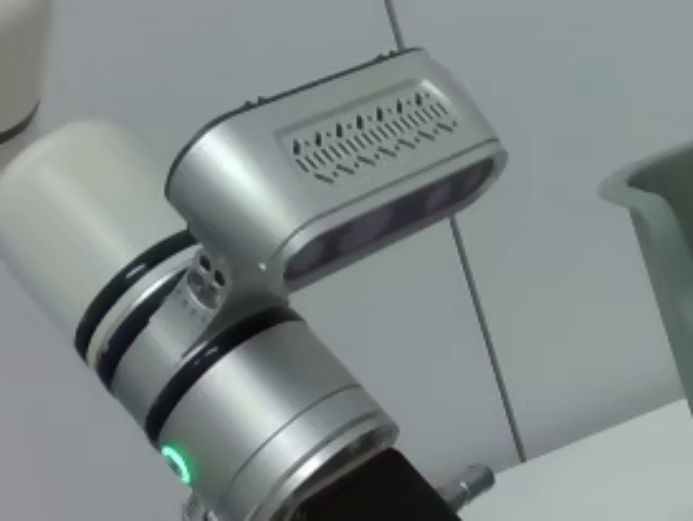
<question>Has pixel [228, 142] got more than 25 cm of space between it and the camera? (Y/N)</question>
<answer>Y</answer>
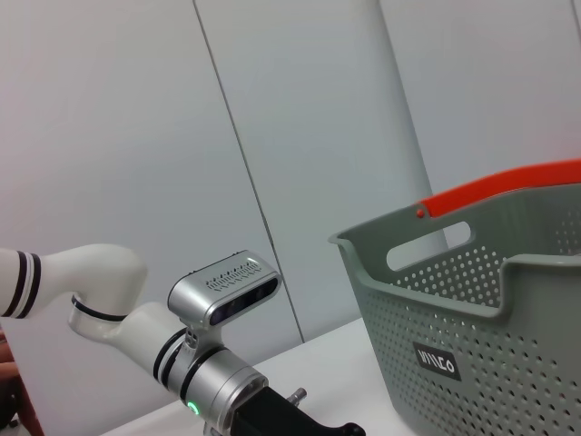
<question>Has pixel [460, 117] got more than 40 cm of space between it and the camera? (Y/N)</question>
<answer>Y</answer>
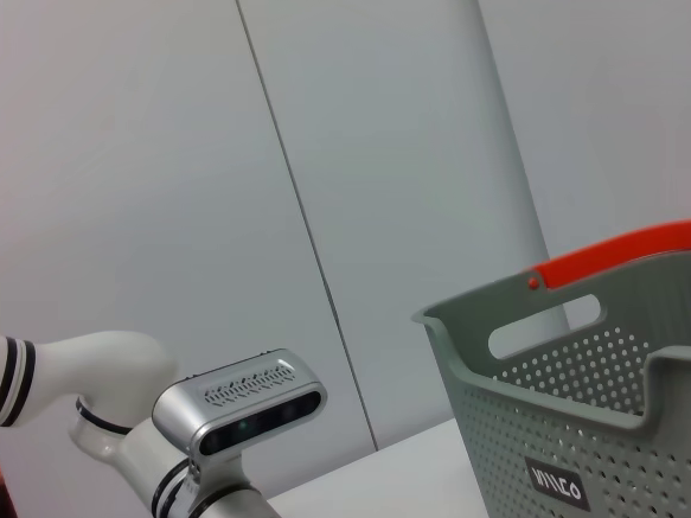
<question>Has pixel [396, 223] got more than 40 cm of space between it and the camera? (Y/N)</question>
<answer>Y</answer>
